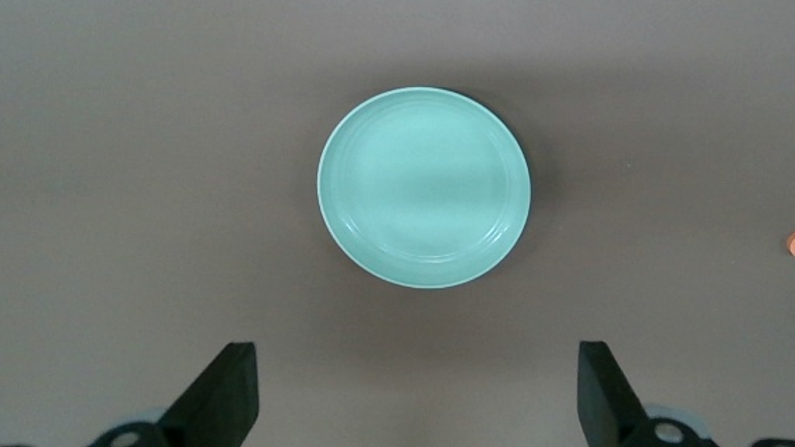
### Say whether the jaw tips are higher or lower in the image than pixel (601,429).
The jaw tips are higher in the image.

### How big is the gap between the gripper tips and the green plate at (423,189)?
From the end effector fingertips to the green plate at (423,189) it is 35.7 cm.

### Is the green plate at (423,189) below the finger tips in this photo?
No.

